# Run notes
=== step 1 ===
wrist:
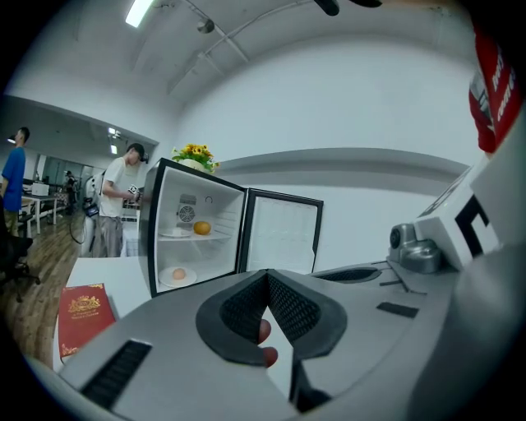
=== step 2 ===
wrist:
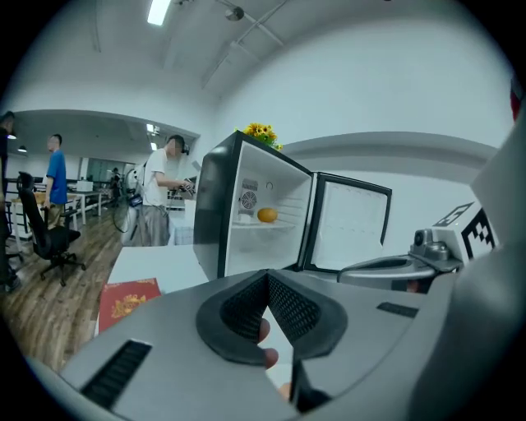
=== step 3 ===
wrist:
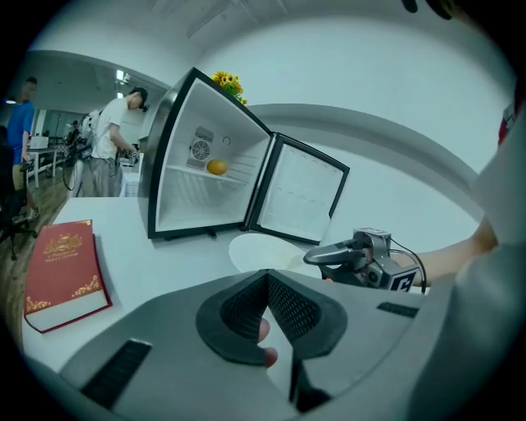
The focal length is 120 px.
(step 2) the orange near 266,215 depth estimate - 51.8 cm
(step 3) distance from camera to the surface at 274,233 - 56.9 cm
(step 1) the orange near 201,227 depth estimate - 52.9 cm
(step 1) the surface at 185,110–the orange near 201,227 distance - 264.4 cm
